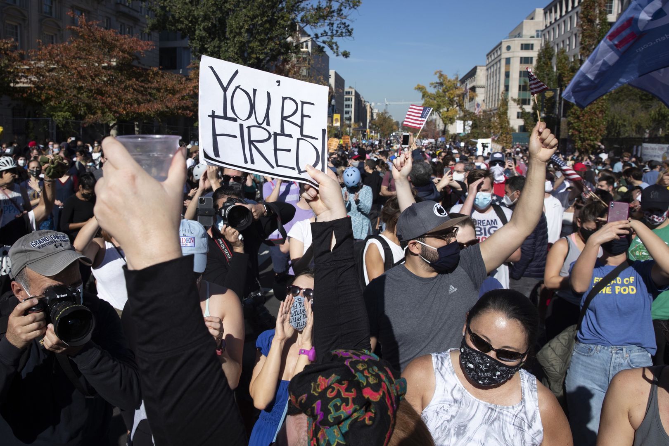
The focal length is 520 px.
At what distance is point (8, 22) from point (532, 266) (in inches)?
1453

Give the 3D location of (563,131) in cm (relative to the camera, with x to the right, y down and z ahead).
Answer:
(2042, -813, 4638)

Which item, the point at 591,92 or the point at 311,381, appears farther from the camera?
the point at 591,92

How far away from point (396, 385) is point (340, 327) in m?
0.40

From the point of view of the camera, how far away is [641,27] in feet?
13.4

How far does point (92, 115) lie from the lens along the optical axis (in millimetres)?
26484

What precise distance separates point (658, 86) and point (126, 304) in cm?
462

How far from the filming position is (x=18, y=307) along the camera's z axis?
2.07 meters

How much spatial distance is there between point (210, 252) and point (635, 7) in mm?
3858

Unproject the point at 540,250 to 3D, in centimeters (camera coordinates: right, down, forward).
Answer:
(217, 28, 546)

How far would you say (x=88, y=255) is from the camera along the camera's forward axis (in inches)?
149

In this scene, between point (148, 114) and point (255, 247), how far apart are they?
83.3ft

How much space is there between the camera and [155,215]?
106 centimetres

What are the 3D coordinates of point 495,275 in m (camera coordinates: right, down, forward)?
(1.56, 0.51, 5.04)

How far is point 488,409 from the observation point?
2.16m

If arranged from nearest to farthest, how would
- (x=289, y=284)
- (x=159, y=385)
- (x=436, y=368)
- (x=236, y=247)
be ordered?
(x=159, y=385)
(x=436, y=368)
(x=289, y=284)
(x=236, y=247)

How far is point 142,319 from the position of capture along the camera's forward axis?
105cm

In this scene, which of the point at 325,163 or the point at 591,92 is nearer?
the point at 325,163

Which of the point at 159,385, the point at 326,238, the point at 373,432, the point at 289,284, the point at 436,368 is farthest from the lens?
the point at 289,284

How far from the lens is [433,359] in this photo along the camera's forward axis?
2.34m

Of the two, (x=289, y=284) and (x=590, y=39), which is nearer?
(x=289, y=284)

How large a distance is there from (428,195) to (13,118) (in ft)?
78.7

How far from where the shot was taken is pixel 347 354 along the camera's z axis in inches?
59.4
